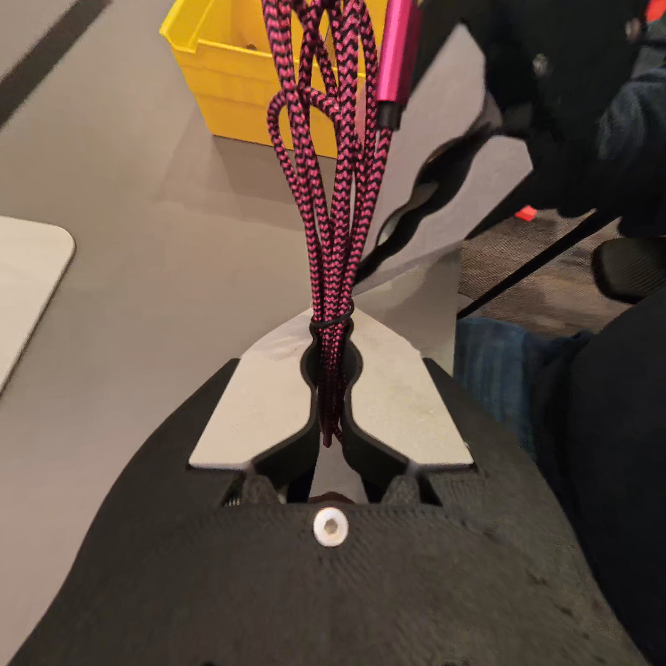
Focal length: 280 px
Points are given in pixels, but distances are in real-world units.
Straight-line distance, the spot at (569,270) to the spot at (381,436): 155 centimeters.
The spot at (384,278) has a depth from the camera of 13 centimeters.
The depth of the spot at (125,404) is 25 centimeters.
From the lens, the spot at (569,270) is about 121 centimeters away.
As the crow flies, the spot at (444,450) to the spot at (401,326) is 24 centimeters.
